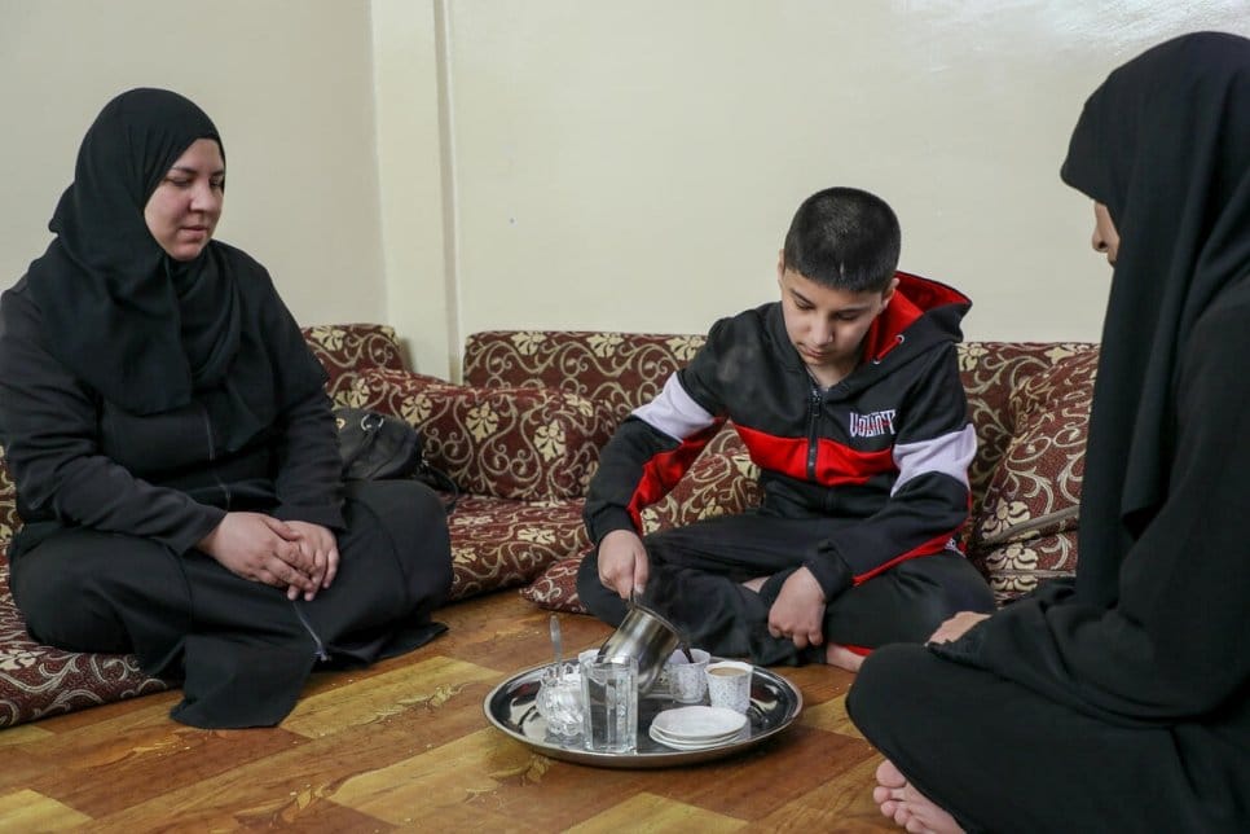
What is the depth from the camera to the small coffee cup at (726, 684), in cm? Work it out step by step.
Opposite edges: (739, 662), (739, 713)
Physical span across the view ≈ 7.9 cm
Span in pixels = 713 − 662 = 51 px
Focal length ≈ 1260 px
Distance from the camera = focal length × physical span ÷ span in pixels = 1260 × 7.9 ÷ 51 = 195.2 cm
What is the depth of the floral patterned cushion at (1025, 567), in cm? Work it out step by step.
Opposite edges: (984, 575), (1077, 539)
Physical span across the view ≈ 19.5 cm
Span in pixels = √((1077 − 984)² + (575 − 539)²) = 100 px
Distance from the camera = focal length × physical span ÷ span in pixels = 1260 × 19.5 ÷ 100 = 245.7 cm
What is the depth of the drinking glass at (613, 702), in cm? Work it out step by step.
Opposite edges: (608, 661), (612, 753)
Physical span across the view ≈ 13.1 cm
Span in pixels = √((612 − 608)² + (753 − 661)²) = 92 px
Distance from the camera = focal length × physical span ÷ span in pixels = 1260 × 13.1 ÷ 92 = 179.4 cm
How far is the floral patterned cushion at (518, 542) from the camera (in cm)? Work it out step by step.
Opposite edges: (451, 546), (588, 546)
Physical span across the view ≈ 33.0 cm
Span in pixels = 588 − 451 = 137 px
Distance from the camera = focal length × physical span ÷ span in pixels = 1260 × 33.0 ÷ 137 = 303.5 cm
